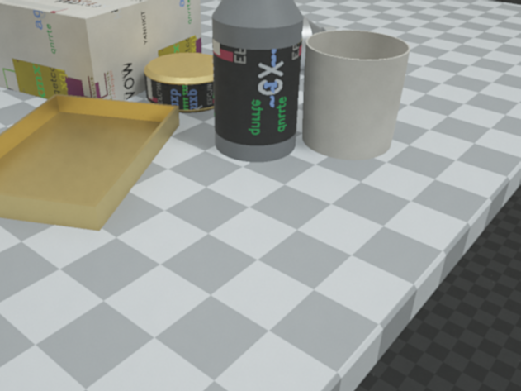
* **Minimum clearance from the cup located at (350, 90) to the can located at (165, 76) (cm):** 9.1
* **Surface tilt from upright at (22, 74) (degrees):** 0
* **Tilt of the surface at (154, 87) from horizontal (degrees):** 90
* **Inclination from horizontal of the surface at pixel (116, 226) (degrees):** 0
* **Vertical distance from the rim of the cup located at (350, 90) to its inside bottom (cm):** 8.2
